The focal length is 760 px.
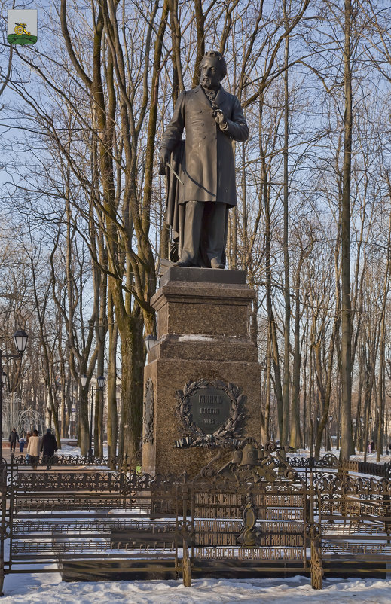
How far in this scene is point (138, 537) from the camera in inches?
265

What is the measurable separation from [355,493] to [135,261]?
11345 mm

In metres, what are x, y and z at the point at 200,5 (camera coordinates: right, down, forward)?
(0.10, -6.58, 16.89)

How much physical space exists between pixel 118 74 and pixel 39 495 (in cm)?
1079

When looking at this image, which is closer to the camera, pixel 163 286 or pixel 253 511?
pixel 253 511

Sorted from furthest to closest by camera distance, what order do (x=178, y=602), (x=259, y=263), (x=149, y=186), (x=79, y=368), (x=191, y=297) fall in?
(x=79, y=368) → (x=259, y=263) → (x=149, y=186) → (x=191, y=297) → (x=178, y=602)

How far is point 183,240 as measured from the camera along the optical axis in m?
10.1

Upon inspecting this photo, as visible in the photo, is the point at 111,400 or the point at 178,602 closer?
the point at 178,602

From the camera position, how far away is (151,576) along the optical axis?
6.70 metres

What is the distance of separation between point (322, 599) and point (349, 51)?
17.2 metres

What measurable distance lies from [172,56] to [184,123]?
318 inches

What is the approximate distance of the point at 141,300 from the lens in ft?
56.4

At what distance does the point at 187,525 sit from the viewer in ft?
22.0

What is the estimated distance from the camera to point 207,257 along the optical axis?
10.1m

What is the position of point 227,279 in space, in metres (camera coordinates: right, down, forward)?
(0.39, -0.29, 9.48)

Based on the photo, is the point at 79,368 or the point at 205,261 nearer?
the point at 205,261

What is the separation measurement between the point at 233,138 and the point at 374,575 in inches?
224

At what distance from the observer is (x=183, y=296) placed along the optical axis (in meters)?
9.30

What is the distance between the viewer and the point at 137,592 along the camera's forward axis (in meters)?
6.25

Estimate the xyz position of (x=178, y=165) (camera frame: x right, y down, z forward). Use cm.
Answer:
(-23, -184, 1024)

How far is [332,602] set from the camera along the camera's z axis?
19.8 ft

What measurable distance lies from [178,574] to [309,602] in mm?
1312

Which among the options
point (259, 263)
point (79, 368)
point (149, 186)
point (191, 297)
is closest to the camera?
point (191, 297)
